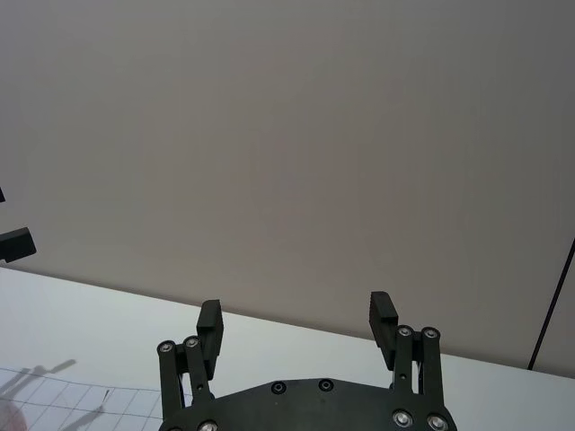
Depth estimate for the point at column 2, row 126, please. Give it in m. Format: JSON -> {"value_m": 0.442}
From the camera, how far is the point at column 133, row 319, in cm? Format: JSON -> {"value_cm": 43.3}
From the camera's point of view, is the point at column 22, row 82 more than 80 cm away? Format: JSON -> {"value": false}
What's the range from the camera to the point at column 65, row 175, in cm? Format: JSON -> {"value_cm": 45.6}
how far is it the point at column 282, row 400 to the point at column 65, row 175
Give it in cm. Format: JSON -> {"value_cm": 47.4}
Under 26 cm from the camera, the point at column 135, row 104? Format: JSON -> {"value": false}
